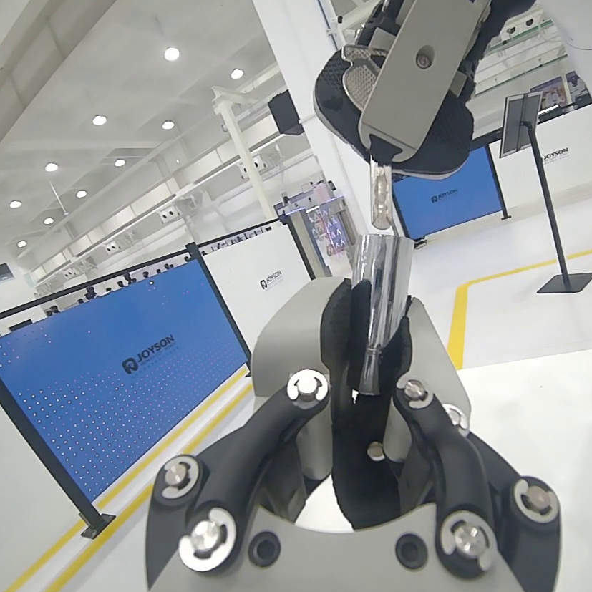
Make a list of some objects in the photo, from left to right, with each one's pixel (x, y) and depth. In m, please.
1. white barrier panel: [255, 276], 3.278 m
2. blue barrier panel: [426, 207], 5.196 m

